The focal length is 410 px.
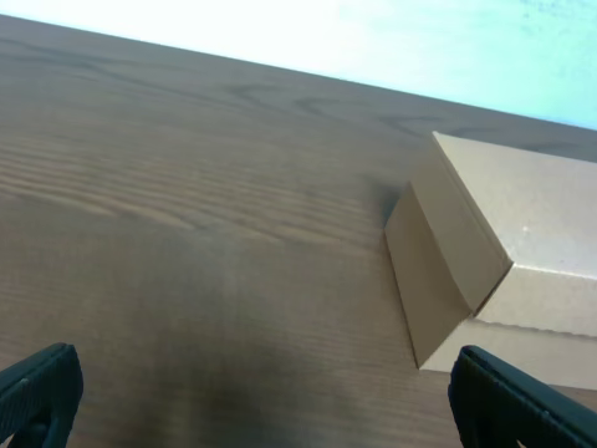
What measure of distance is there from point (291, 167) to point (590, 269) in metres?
0.259

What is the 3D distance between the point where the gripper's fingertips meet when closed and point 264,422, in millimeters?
148

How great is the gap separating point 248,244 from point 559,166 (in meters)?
0.232

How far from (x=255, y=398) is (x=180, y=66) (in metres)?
0.439

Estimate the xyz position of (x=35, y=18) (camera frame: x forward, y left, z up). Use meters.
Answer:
(0.525, 0.364, 0.286)

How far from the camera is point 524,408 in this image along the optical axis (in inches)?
2.89

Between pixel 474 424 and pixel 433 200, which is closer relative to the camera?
pixel 474 424

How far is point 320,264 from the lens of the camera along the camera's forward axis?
318mm

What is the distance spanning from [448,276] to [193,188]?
8.51 inches

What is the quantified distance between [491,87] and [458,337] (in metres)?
0.486

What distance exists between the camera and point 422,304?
27.8cm

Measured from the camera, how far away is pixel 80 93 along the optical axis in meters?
0.418

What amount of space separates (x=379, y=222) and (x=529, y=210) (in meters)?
0.146

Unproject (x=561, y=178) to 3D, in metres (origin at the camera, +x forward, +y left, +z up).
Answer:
(0.284, -0.175, 0.030)

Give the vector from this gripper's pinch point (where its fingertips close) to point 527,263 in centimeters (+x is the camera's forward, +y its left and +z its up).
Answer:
(10.5, -11.7, 1.5)

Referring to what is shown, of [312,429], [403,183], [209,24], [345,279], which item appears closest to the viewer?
[312,429]

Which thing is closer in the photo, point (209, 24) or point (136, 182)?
point (136, 182)

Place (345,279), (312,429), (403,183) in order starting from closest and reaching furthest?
(312,429), (345,279), (403,183)

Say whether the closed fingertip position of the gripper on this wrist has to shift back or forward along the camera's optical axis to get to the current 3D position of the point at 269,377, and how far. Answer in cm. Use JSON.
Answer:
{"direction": "forward", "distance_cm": 14.6}

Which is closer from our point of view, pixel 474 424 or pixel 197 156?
pixel 474 424

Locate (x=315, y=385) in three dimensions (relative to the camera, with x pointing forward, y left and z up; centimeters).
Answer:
(24.5, -1.0, -9.7)

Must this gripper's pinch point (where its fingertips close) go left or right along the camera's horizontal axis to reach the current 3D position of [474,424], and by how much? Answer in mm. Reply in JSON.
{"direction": "right", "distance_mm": 47}

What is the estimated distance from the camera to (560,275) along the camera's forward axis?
20.2 centimetres

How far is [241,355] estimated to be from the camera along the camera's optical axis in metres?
0.247

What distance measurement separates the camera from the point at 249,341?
255 mm

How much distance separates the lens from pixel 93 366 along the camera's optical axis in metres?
0.219

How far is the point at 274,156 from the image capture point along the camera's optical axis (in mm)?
413
